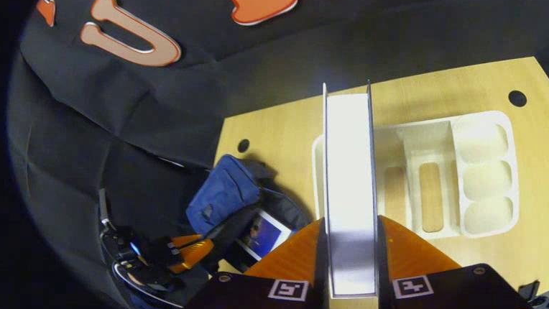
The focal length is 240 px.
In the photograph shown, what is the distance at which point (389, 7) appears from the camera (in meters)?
0.27

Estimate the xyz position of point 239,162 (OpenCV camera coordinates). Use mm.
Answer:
(-95, 27, 618)

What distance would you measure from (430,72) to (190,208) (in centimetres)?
86.3

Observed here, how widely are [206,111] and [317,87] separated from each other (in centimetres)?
42.8

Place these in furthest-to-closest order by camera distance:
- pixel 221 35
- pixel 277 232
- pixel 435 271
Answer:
pixel 277 232, pixel 221 35, pixel 435 271

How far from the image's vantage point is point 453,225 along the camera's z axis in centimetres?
35.9

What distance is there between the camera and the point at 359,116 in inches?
5.08

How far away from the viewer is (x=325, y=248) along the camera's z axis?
0.367 feet

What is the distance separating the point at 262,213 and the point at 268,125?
32.6 cm

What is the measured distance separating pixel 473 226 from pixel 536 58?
60.6cm

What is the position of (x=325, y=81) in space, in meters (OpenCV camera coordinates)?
(0.131, -0.219, 0.573)

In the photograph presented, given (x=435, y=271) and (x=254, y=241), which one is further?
(x=254, y=241)

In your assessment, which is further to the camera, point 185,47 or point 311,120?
point 311,120

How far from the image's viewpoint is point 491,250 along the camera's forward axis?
0.29m

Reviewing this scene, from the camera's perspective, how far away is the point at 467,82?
410 millimetres

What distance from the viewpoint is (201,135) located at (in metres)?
0.94

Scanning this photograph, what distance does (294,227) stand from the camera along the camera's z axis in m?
0.56
